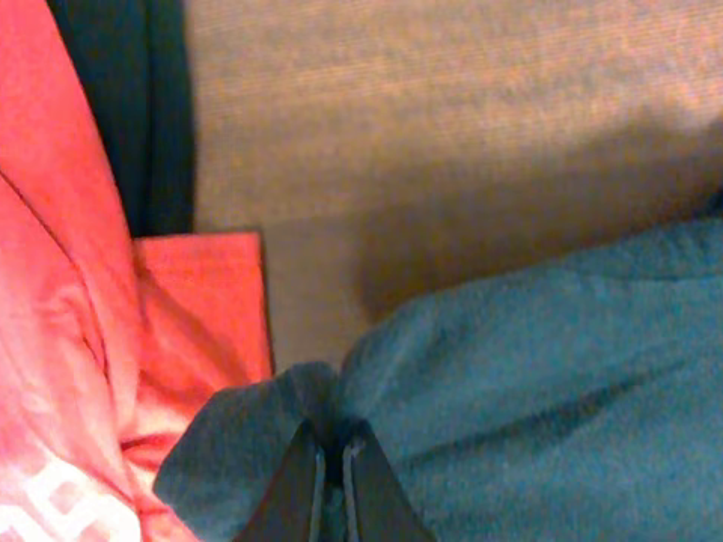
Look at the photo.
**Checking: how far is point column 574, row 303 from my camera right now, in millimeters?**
It's about 186 mm away.

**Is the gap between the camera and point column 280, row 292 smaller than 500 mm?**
yes

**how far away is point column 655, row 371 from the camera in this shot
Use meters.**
The depth is 0.20 m.

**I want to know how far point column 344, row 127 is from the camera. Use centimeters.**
22 cm.

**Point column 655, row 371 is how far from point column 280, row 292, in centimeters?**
Just about 16 cm.

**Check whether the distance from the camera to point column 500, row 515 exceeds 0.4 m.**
no

